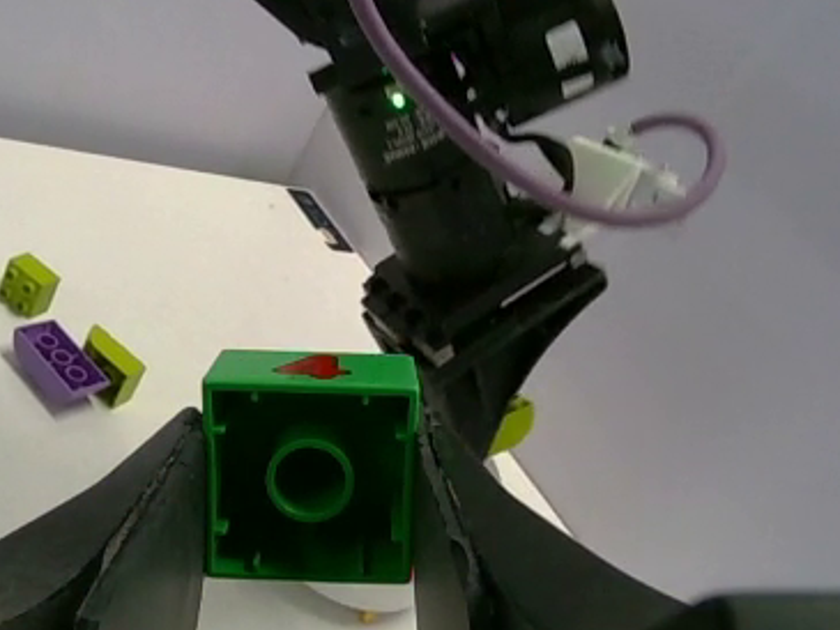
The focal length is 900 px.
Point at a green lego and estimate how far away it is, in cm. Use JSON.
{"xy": [31, 286], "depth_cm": 62.1}
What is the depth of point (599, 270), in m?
0.420
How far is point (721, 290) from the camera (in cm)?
67.0
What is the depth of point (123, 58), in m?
0.850
